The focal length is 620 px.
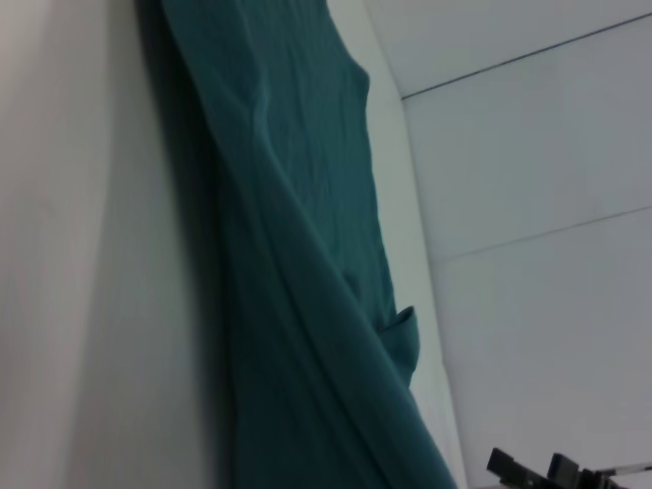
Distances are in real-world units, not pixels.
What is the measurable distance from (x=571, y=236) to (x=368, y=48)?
46.3cm

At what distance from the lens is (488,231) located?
110.9 cm

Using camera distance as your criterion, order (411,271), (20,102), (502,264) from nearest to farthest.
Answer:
(20,102) → (411,271) → (502,264)

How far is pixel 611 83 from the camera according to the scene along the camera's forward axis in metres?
1.129

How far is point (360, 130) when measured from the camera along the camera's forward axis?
2.584ft

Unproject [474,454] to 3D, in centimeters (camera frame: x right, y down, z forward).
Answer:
(23.3, 31.1, 94.5)

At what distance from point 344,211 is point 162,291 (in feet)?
1.202

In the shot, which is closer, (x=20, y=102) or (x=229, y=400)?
(x=20, y=102)

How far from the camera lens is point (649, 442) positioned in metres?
0.865

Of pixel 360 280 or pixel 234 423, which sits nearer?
pixel 234 423

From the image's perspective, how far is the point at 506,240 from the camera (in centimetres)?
108.8

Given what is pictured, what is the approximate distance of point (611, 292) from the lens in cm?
97.9

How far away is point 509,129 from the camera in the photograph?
1.178 meters

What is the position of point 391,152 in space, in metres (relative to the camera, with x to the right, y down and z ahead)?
(0.118, -0.159, 1.019)

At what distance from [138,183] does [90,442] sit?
4.59 inches

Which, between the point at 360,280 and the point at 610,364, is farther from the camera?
the point at 610,364

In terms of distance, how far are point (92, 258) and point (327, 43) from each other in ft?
1.801

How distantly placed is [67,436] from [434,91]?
46.85 inches

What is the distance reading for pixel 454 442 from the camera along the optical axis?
2.965 feet

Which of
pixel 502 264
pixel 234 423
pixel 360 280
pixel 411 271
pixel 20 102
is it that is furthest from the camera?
pixel 502 264

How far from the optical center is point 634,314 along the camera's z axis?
37.45 inches

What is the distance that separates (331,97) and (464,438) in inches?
22.62

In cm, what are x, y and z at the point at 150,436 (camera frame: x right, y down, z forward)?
(-6.7, 7.4, 24.8)
